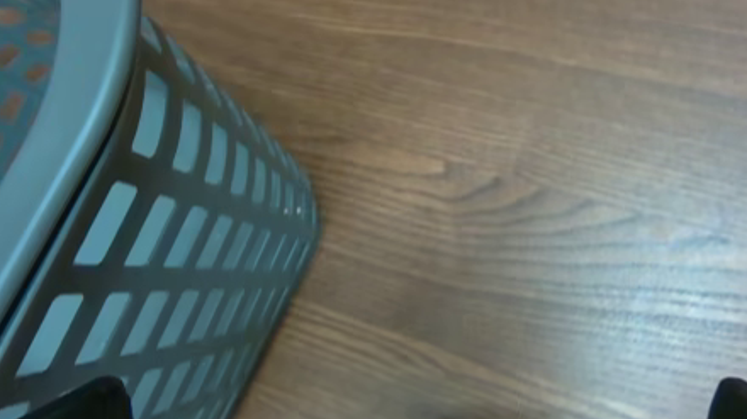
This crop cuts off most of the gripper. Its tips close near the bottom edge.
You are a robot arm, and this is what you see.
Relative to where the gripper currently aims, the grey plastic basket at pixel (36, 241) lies 0.082 m left and 0.014 m up.
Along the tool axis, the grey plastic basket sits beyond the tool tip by 0.035 m.
